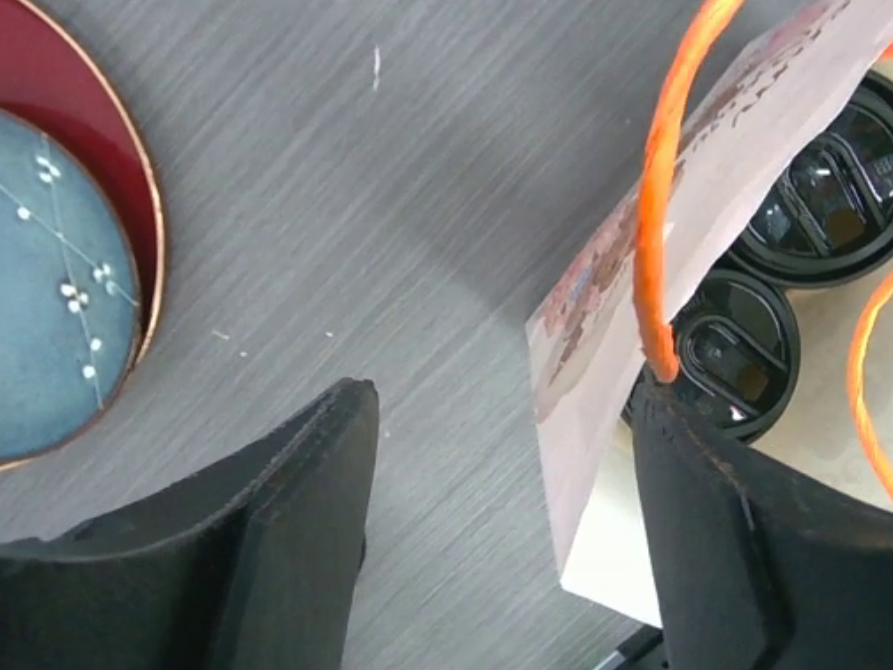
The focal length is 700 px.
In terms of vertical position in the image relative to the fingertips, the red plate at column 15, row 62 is further up.
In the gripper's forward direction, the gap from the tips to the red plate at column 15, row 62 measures 0.27 m.
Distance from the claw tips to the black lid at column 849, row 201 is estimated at 0.19 m.
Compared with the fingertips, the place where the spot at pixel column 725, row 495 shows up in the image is lower.
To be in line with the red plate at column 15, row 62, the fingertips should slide 0.28 m to the left.
